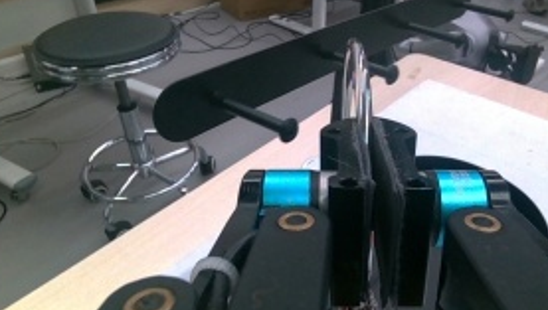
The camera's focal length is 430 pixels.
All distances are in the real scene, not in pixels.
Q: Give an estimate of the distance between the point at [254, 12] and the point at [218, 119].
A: I'd say 2.47 metres.
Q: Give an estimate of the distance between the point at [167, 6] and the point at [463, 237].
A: I'd say 2.68 metres.
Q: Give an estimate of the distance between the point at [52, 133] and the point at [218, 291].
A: I'd say 1.76 metres.
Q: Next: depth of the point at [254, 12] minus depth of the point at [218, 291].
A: It's 2.44 metres farther away.
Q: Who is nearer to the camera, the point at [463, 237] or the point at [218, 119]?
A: The point at [463, 237], I think.
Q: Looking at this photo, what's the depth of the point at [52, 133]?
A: 1.64 metres, roughly.
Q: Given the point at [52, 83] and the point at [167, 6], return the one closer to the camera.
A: The point at [52, 83] is closer.
